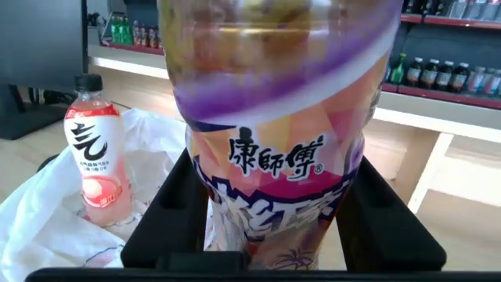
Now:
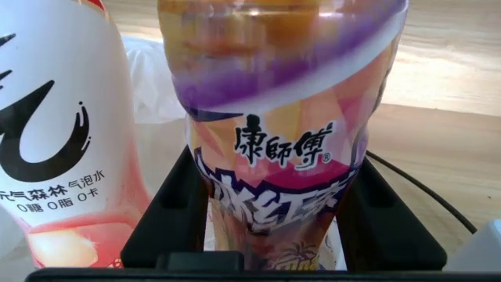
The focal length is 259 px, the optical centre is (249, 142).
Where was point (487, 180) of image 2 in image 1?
hidden
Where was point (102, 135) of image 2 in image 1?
[109, 150]
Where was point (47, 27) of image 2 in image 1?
[101, 124]
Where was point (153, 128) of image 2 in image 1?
[146, 153]
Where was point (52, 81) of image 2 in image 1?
[99, 135]
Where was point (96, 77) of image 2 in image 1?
[110, 135]
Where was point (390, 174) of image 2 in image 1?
hidden
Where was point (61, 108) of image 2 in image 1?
[100, 142]
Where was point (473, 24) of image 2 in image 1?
hidden
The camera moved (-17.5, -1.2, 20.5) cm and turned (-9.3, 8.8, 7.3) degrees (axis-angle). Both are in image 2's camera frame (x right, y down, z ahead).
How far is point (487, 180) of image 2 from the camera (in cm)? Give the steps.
Same point in image 1: hidden, so can't triangulate
Depth ~ 27.4 cm
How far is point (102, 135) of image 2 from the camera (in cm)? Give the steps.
Same point in image 1: (109, 150)
Lens distortion: small
With the camera's turn undone = (109, 150) rotated by (9.3, -8.8, -7.3) degrees = (52, 129)
Disparity in x = 52 - 102 = -50 px
Pixels from centre = 52 - 249 = -197 px
Depth = (focal length * move right - pixels from centre * move ahead) / disparity = (259 * (-17.5) - (-197) * 20.5) / (-50) = (-4532.5 - (-4038.5)) / (-50) = -494 / (-50) = 9.9 cm
